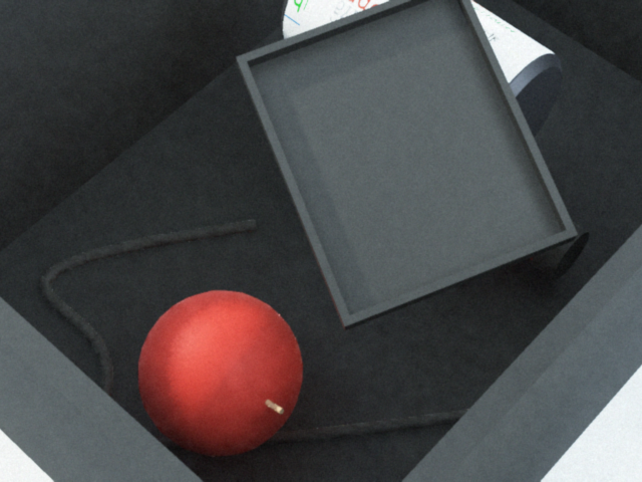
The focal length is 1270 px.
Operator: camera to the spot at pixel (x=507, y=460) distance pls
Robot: ~49.8 cm
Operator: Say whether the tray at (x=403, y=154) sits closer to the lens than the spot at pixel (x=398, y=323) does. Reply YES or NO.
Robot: YES
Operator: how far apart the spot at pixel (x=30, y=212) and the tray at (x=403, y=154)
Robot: ~23.7 cm
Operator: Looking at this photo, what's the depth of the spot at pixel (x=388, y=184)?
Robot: ~53.0 cm
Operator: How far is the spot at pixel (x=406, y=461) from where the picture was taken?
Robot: ~60.9 cm
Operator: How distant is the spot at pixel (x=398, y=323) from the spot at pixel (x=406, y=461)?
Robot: ~7.5 cm
